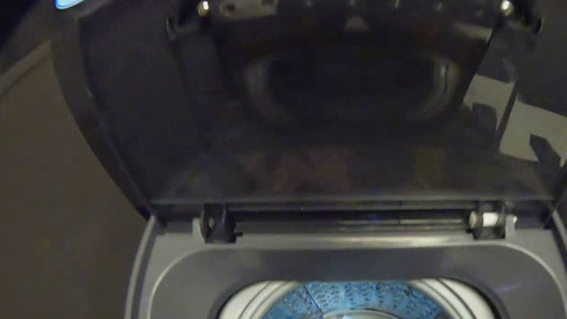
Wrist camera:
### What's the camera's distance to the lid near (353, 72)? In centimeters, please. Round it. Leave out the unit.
16

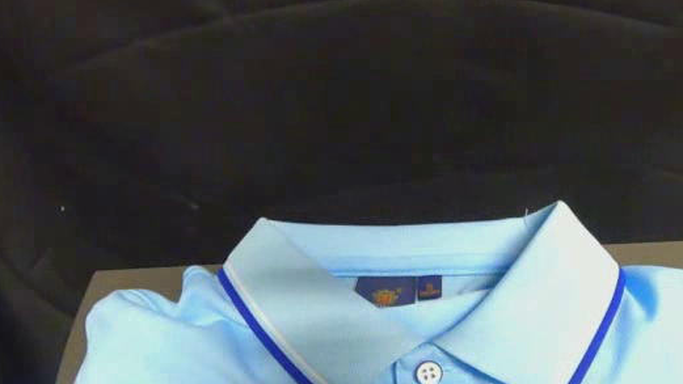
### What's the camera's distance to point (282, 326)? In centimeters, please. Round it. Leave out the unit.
17

